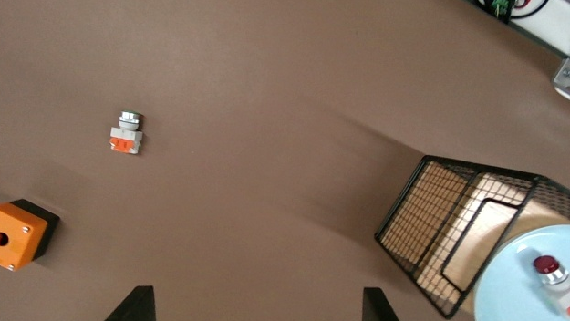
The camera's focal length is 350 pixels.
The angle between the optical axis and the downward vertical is 5°.
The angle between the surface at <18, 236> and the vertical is 88°.
